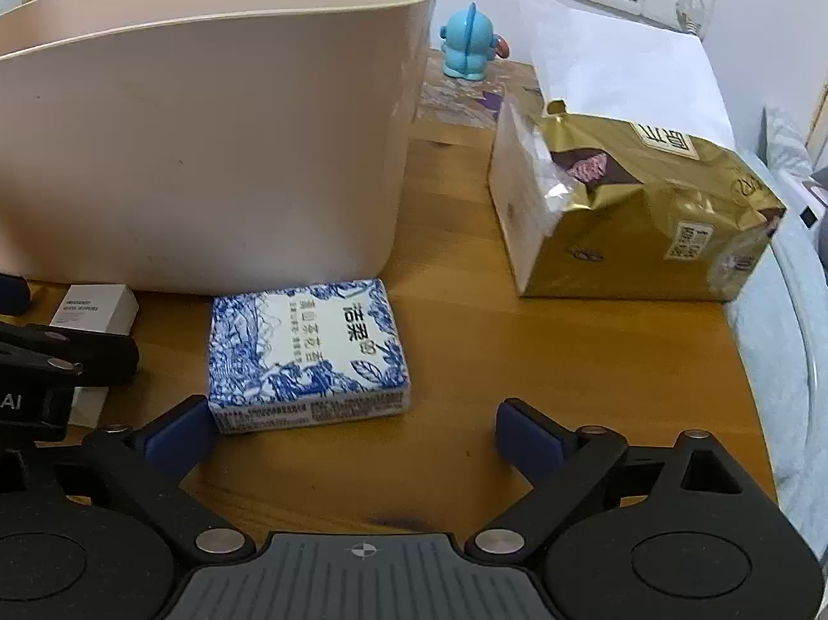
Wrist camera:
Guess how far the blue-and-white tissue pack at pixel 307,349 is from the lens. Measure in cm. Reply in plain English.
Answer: Somewhere near 14.9 centimeters.
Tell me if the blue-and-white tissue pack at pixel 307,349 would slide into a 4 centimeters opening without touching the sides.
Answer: no
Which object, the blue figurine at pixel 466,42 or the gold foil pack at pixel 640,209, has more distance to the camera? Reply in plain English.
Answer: The blue figurine.
